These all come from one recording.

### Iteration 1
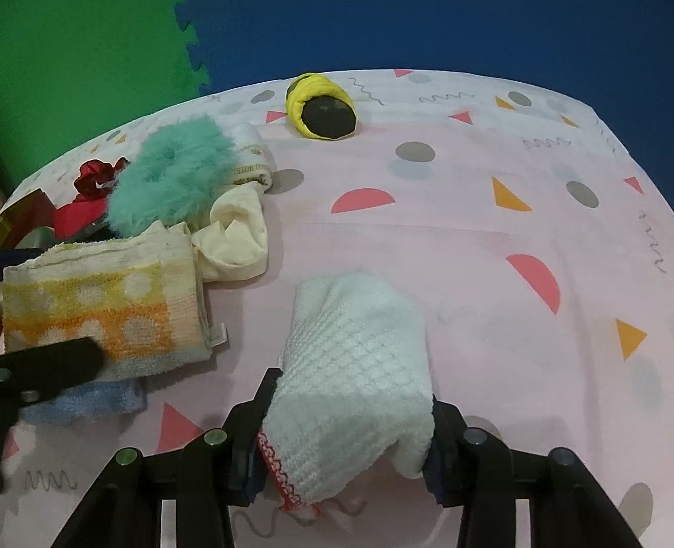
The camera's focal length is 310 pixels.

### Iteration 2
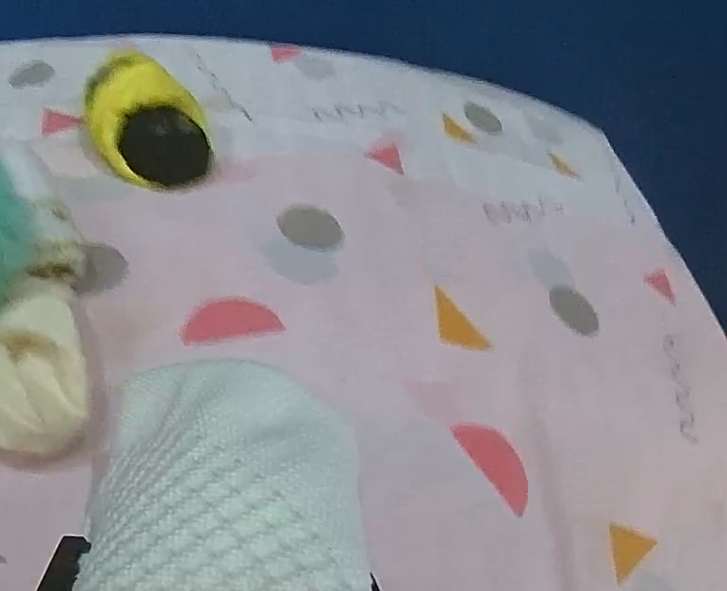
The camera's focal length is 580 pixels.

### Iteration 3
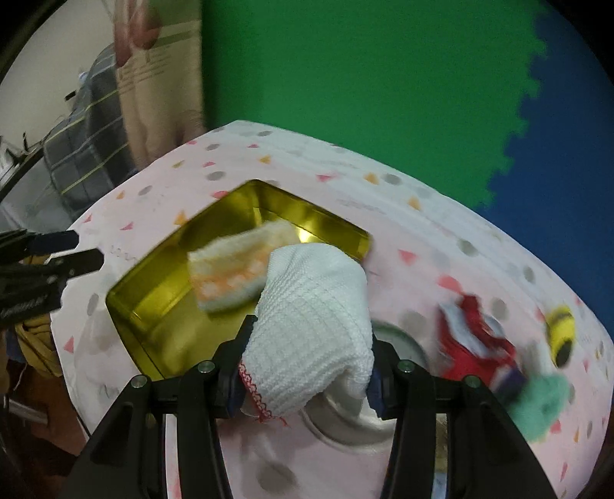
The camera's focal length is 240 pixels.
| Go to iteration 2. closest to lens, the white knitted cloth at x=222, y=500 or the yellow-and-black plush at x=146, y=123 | the white knitted cloth |
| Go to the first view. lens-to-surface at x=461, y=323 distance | 13.6 cm |
